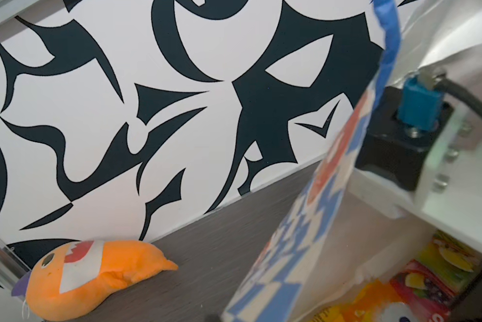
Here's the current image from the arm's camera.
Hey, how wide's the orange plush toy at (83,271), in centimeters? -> 9 cm
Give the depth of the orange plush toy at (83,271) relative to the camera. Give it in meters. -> 0.47 m
